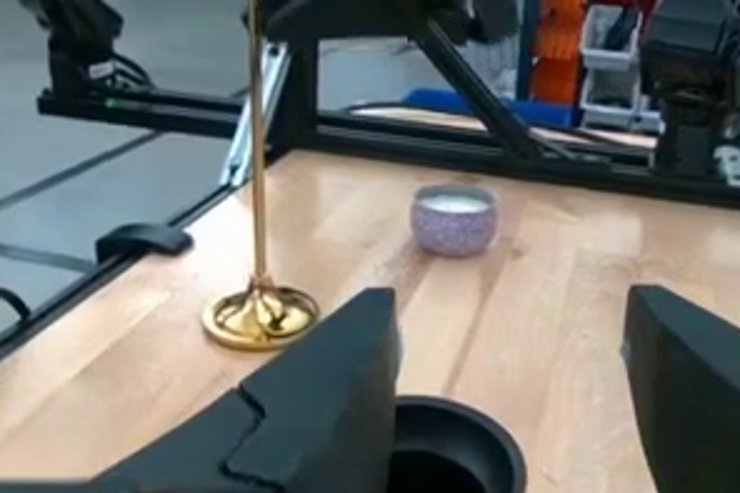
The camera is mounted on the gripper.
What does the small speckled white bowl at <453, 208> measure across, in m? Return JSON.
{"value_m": 0.060}
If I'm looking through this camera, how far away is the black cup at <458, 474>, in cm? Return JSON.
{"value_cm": 12.1}
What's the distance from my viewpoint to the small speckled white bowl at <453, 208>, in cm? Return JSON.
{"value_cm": 56.2}
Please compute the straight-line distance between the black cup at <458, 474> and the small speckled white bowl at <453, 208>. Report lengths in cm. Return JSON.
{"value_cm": 44.2}
